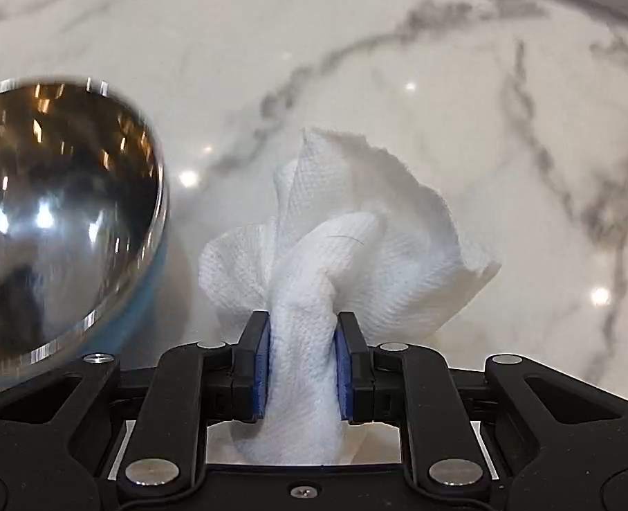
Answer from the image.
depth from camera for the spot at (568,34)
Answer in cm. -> 35.4 cm.
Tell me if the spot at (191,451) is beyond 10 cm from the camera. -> No.
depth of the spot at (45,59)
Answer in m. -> 0.303 m.
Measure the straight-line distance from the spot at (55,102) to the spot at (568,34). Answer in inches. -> 14.7 in.
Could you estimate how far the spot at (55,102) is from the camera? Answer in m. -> 0.196 m.
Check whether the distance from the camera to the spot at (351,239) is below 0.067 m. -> No.
